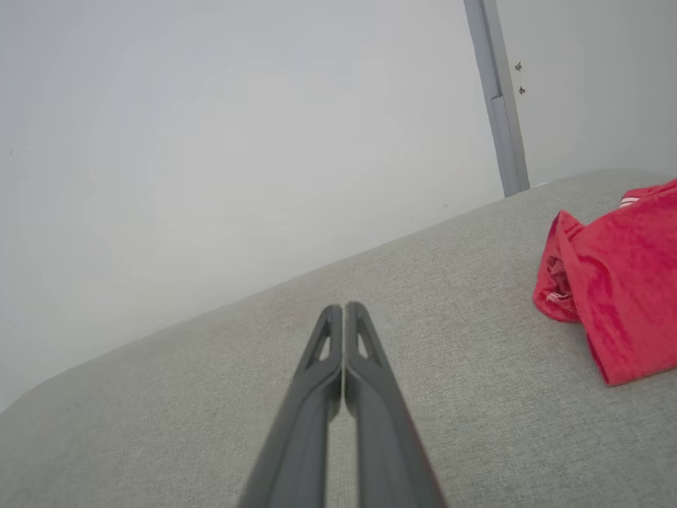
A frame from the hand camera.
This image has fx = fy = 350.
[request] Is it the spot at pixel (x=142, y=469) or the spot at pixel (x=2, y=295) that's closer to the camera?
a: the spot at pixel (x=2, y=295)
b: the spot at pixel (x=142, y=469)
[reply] b
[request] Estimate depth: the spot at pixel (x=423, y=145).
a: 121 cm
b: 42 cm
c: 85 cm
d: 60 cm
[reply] d
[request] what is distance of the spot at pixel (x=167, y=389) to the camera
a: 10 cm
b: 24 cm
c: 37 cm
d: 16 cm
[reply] c
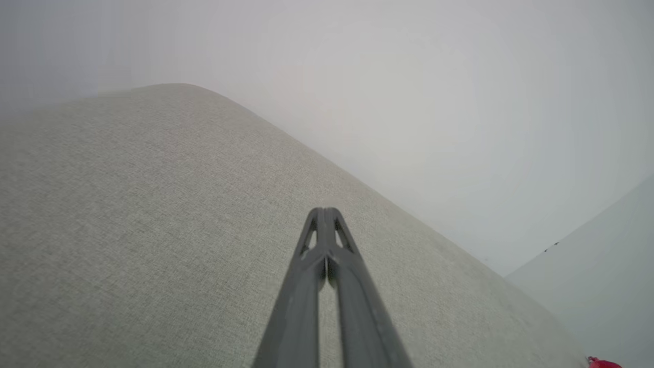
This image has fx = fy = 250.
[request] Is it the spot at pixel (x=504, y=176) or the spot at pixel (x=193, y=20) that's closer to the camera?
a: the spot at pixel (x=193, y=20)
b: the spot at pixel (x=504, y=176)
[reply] a
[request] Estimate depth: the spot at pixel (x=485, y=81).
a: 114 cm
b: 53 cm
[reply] b
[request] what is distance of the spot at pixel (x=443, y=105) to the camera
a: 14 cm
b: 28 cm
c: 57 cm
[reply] c
